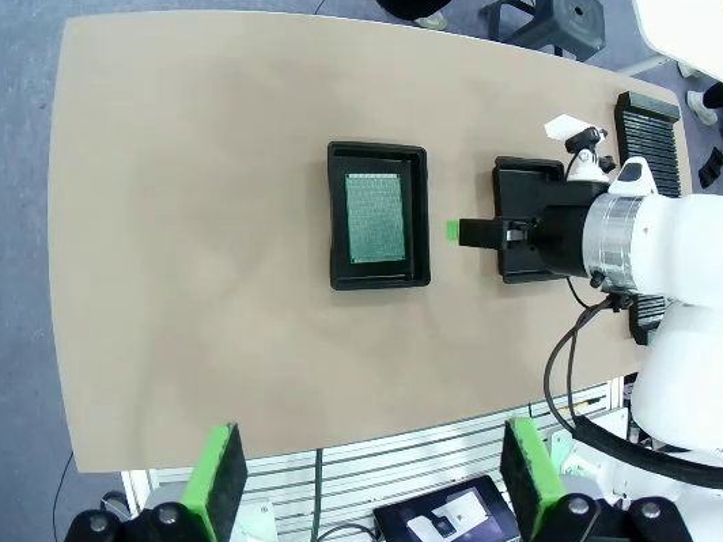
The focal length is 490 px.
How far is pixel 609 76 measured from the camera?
826mm

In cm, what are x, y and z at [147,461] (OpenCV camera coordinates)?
(-27.6, 24.2, 55.5)

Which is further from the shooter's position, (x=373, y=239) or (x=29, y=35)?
(x=29, y=35)

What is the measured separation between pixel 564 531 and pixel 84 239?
59.5 cm

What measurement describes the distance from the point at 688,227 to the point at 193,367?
1.809 feet

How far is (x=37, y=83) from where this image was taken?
1.213 metres

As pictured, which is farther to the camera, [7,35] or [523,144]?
[7,35]

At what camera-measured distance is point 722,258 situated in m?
0.293

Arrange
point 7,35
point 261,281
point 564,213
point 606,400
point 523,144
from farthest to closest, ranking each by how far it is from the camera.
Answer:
point 7,35, point 606,400, point 523,144, point 261,281, point 564,213

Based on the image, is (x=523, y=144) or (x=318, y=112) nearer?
(x=318, y=112)

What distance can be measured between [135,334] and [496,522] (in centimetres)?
68.7

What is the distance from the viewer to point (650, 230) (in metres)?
0.343

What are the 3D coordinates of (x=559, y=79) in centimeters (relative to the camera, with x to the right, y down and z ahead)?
(35.0, -34.3, 77.9)

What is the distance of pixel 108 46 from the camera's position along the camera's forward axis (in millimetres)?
532

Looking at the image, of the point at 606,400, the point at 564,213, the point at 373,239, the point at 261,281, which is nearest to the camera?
the point at 564,213

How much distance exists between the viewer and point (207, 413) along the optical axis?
584 millimetres

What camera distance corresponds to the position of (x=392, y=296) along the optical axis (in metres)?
0.670

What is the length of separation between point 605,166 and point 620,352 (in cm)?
53.2

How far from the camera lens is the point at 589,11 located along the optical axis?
1430mm

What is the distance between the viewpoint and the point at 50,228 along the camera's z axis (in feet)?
1.695

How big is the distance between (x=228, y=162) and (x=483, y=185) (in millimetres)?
373

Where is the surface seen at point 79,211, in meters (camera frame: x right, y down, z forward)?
(-0.345, -0.074, 0.529)

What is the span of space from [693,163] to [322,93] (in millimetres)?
2578
